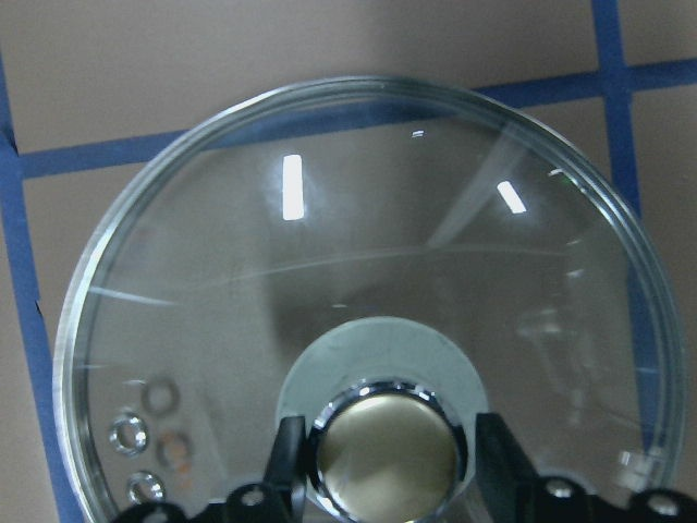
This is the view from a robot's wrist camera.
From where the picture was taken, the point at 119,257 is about 0.20m away.
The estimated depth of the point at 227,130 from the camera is 0.19m.
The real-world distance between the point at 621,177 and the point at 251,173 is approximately 0.14m.
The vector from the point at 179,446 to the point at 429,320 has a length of 0.11m.
